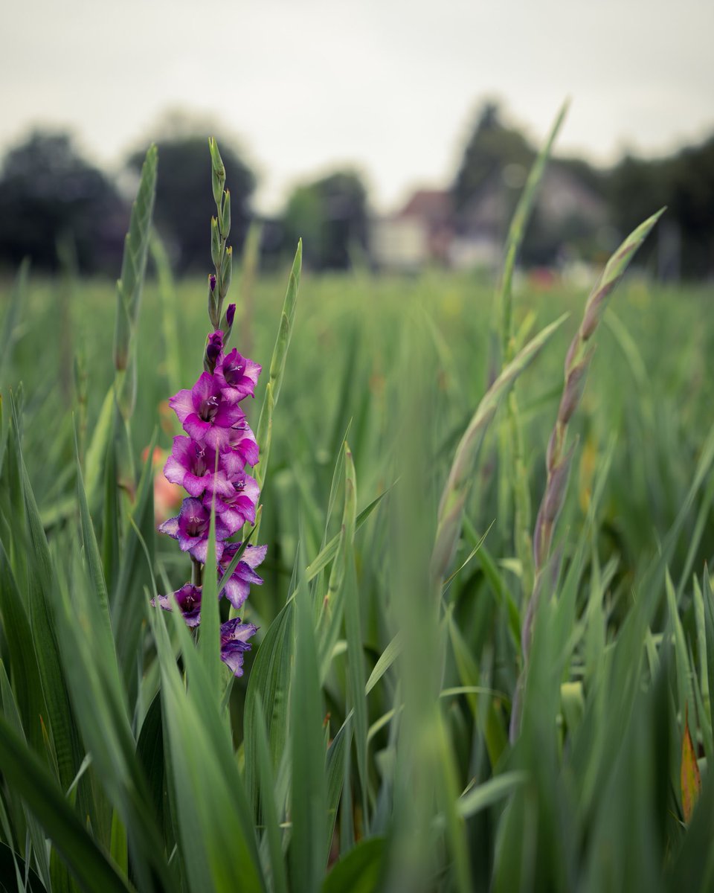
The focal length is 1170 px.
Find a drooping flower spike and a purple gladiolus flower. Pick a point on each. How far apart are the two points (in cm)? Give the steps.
Drooping flower spike: pixel (216, 457), depth ≈ 125.9 cm
Purple gladiolus flower: pixel (207, 412), depth ≈ 130.0 cm
Gap in the image plane ≈ 5.2 cm
Depth gap = 130.0 - 125.9 = 4.1 cm
Straight-line distance = sqrt(gap in the image plane^2 + depth gap^2) = sqrt(5.2^2 + 4.1^2) = 6.6 cm
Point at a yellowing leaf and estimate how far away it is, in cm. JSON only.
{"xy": [689, 773], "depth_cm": 147.6}
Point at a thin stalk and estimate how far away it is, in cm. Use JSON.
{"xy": [561, 437], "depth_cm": 129.9}
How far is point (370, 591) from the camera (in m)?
1.922
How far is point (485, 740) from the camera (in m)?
1.634
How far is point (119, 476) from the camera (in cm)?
174.7
